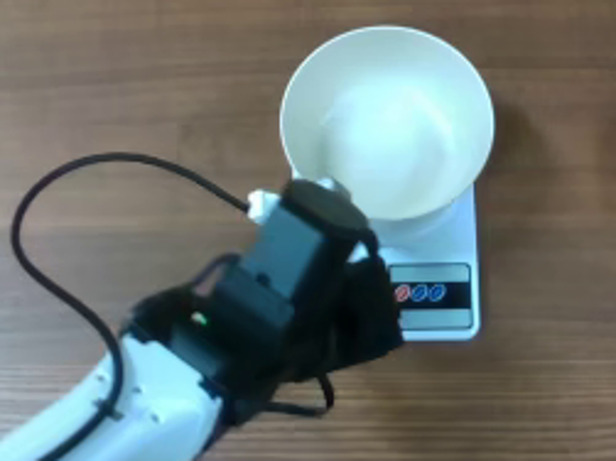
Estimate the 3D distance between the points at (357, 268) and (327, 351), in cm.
6.3
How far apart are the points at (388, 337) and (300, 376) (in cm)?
7.6
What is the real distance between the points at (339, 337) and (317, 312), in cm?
2.9
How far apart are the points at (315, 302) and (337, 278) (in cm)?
1.9
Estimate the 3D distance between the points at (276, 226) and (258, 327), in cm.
6.0
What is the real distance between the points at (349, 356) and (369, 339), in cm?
2.0
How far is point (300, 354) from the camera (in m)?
0.685
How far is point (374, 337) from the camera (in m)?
0.739
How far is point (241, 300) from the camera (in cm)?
64.0
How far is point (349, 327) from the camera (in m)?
0.732
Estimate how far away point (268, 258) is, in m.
0.629
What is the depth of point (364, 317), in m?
0.742
